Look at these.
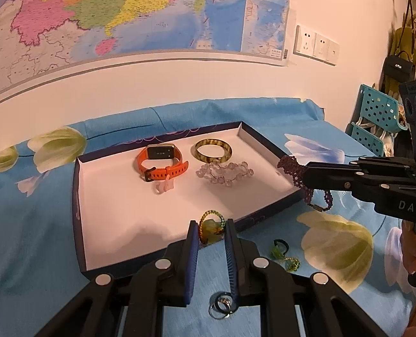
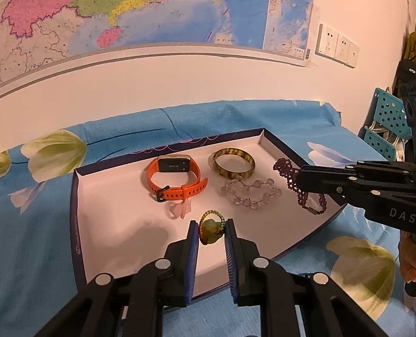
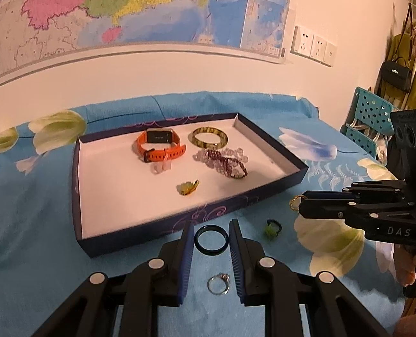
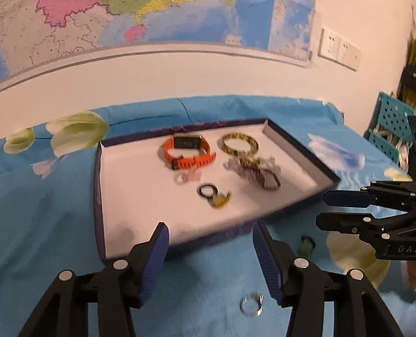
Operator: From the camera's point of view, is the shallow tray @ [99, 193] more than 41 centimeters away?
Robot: No.
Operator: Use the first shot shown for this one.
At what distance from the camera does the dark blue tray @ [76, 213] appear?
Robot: 17.7 centimeters.
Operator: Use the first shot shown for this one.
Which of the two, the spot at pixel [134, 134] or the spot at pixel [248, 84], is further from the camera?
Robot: The spot at pixel [248, 84].
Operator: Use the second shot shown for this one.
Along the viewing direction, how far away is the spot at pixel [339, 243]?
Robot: 19.0 centimeters.
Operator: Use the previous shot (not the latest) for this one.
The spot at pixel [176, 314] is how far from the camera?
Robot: 12.5 centimeters.
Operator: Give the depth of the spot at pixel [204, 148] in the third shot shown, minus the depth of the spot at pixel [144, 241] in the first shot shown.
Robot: 12.4 centimeters.
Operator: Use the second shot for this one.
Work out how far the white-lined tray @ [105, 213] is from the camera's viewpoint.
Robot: 19.8 centimeters.
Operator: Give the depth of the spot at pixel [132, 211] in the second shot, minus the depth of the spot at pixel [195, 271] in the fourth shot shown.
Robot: 4.9 centimeters.
